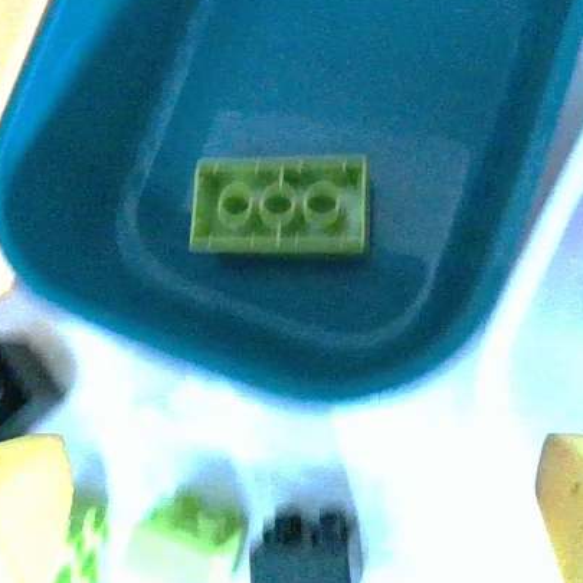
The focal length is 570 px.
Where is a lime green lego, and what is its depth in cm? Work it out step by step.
Location: (274, 206)
Edge pixels: (193, 205), (367, 205)
Size in the image = 367 - 193 = 174 px
Real size: about 6.4 cm
Depth = focal length * real size / size in the image = 570 * 6.4 / 174 = 21.0 cm
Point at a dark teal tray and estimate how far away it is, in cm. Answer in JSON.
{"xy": [402, 33], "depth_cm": 23.1}
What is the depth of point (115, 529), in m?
0.219
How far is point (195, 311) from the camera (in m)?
0.218
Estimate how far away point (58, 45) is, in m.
0.192
